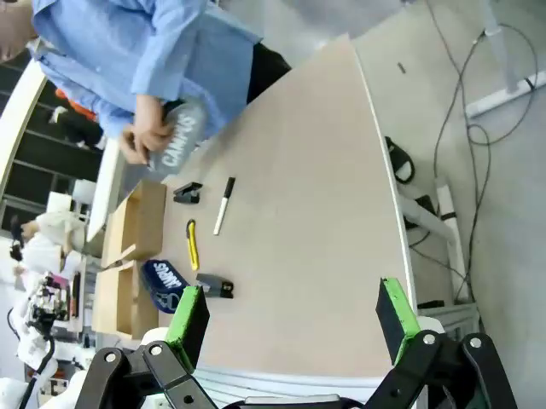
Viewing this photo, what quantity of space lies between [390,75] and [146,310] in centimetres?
159.2

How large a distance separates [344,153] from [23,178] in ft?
21.98

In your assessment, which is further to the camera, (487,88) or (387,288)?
(487,88)

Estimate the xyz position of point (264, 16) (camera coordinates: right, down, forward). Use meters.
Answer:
(-0.080, -1.915, 2.657)

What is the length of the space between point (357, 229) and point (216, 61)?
1.941ft

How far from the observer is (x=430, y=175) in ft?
4.07

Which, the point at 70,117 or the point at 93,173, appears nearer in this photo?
the point at 70,117

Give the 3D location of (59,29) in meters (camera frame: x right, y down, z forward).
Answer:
(-0.568, -0.483, 0.584)

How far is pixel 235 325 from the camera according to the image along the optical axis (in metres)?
0.59

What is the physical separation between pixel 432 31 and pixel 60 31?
168.6cm

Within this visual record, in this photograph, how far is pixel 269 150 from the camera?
2.087 ft

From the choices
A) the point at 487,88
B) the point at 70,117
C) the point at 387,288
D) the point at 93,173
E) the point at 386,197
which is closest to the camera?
the point at 387,288

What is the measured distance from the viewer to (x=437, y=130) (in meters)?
1.25

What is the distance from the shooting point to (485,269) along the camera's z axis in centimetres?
95.0

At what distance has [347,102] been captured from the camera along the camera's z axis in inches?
19.95

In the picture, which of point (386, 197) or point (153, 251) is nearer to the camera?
point (386, 197)

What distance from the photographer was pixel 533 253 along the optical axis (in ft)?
2.68

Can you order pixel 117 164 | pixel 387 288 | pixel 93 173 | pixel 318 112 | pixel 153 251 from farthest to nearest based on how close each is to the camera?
pixel 93 173, pixel 117 164, pixel 153 251, pixel 318 112, pixel 387 288

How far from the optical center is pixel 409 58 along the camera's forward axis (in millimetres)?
1421

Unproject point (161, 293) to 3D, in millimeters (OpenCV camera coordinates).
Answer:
(-269, 200, 703)

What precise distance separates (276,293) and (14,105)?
22.600 ft

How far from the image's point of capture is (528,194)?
87.2cm

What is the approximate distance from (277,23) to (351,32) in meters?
0.97
